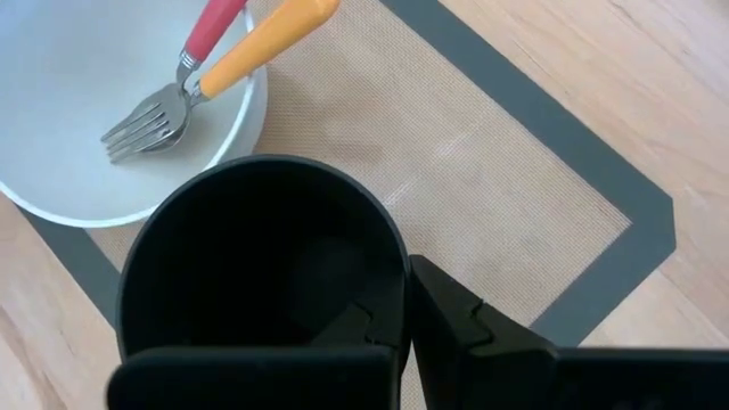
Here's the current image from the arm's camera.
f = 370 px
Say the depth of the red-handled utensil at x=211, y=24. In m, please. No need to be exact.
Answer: 0.17 m.
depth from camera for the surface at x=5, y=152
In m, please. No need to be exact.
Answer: 0.19 m.
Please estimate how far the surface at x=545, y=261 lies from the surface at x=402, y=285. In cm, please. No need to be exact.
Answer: The distance is about 16 cm.
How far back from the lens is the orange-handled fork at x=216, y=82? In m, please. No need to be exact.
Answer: It's 0.16 m away.
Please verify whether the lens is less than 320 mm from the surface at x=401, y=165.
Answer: yes
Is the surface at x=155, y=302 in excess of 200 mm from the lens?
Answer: no
